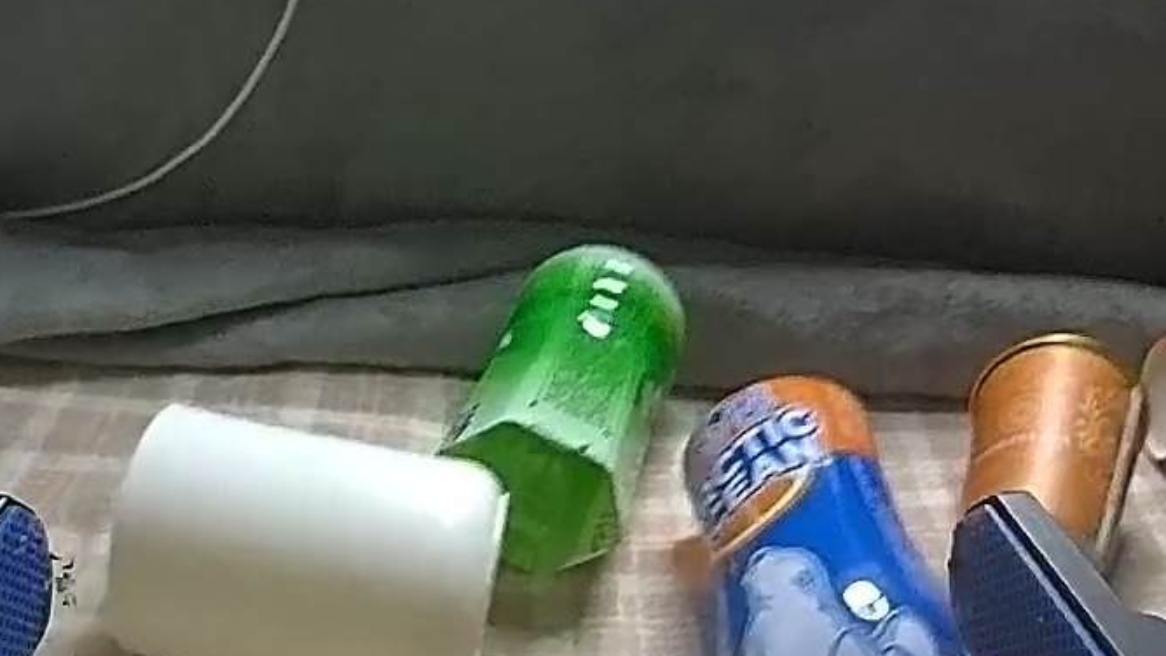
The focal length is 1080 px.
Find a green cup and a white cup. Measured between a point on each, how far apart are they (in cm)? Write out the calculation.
Green cup: at (573, 410), depth ≈ 31.6 cm
White cup: at (299, 562), depth ≈ 24.6 cm
Gap across the image ≈ 7.4 cm
Depth gap = 31.6 - 24.6 = 7.0 cm
Distance = sqrt(gap across the image^2 + depth gap^2) = sqrt(7.4^2 + 7.0^2) = 10.2 cm
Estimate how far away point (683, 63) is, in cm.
41.3
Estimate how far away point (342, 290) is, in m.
0.419
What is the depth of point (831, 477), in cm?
28.6
